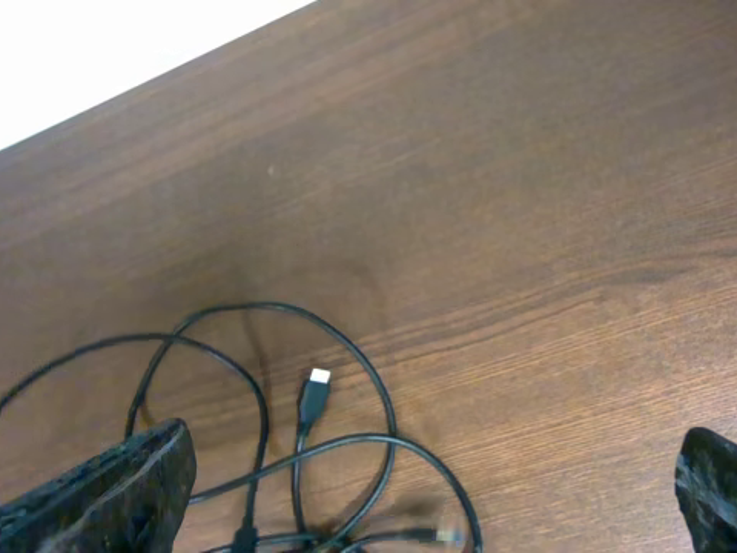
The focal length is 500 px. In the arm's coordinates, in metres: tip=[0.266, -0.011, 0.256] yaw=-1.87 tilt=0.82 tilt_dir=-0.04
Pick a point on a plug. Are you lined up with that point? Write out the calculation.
Plug: at (317, 389)
Going straight down, the gripper lands at: (544, 461)
Offset right in the image: about -0.173 m
Offset up in the image: about 0.051 m
Image right, in the arm's axes = (cos(yaw), sin(yaw)) = (cos(-1.87), sin(-1.87)) = (-0.295, -0.956)
Image up, in the arm's axes = (-sin(yaw), cos(yaw)) = (0.956, -0.295)
Move = offset right * image right + offset up * image up = -0.173 * (-0.295, -0.956) + 0.051 * (0.956, -0.295) = (0.100, 0.150) m
Target = tip + move = (0.266, -0.011) + (0.100, 0.150) = (0.366, 0.139) m
Distance to move = sqrt(0.100^2 + 0.150^2) = 0.180 m
Lined up (within 0.02 m)? 0.180 >= 0.02, so no
